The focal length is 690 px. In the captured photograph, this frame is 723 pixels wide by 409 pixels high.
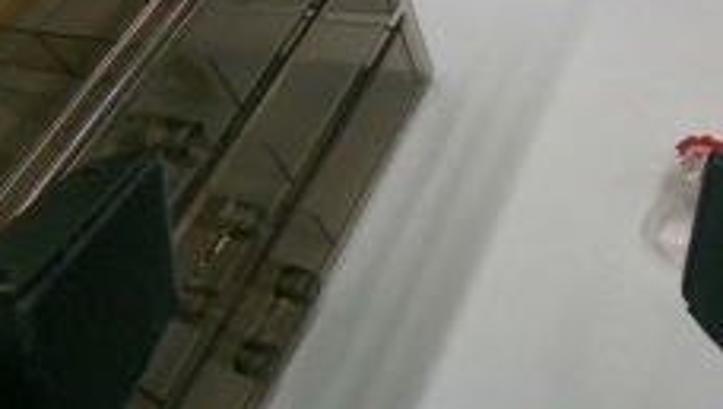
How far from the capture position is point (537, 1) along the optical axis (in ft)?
0.902

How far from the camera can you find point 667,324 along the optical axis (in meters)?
0.187

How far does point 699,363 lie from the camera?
0.585 ft

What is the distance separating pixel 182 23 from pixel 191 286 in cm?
6.3

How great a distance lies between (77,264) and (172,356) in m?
0.107

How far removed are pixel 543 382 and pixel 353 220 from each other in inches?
3.35

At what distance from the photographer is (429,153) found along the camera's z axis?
0.249 meters

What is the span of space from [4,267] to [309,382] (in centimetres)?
15.1

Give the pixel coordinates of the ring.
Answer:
(683, 188)

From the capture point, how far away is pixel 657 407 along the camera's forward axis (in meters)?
0.176

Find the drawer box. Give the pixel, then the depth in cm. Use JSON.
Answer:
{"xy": [106, 109], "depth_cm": 14.5}

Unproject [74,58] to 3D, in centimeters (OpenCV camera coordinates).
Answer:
(-8.2, -4.2, 20.1)

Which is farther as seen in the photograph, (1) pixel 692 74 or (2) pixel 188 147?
(1) pixel 692 74

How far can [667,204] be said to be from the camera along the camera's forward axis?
8.16 inches

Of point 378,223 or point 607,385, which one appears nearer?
point 607,385

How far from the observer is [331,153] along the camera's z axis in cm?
22.1

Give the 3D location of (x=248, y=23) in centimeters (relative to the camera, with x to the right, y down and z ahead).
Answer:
(-2.9, -4.6, 17.8)

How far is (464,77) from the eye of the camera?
10.39 inches
